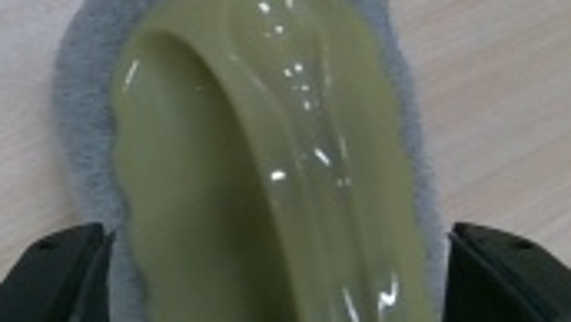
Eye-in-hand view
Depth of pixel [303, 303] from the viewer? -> Maybe 12.8 centimetres.
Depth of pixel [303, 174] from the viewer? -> Maybe 12.7 centimetres.
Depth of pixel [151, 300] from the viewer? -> Maybe 14.9 centimetres.
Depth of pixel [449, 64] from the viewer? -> Maybe 19.7 centimetres.
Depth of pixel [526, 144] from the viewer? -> Maybe 20.5 centimetres.
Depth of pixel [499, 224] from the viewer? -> Maybe 20.3 centimetres.
